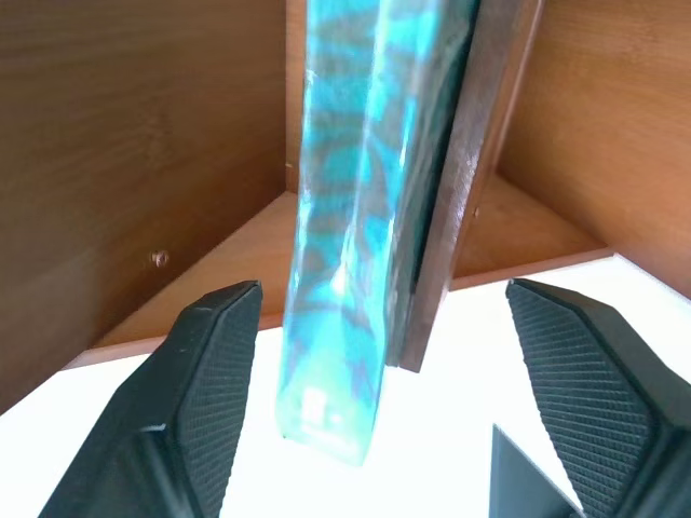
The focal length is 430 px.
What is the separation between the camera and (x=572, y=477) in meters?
0.081

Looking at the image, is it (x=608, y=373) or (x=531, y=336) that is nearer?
(x=608, y=373)

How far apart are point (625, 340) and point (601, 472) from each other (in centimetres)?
2.2

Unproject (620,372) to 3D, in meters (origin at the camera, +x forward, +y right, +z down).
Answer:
(0.065, 0.042, 0.017)

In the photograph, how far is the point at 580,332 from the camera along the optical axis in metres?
0.076

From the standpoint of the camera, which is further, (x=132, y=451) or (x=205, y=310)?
(x=205, y=310)

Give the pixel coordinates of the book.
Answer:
(351, 215)

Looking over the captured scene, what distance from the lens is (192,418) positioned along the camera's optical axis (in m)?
0.063

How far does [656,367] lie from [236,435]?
0.074m

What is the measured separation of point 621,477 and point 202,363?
68mm

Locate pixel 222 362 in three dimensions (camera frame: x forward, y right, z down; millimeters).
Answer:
(76, -22, 18)

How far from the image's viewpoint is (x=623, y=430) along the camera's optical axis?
6.4cm

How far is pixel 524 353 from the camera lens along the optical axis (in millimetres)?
101

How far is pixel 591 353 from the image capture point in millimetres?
73

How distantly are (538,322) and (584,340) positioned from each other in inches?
0.71

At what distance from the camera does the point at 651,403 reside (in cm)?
6.0

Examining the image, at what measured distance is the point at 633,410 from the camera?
63mm
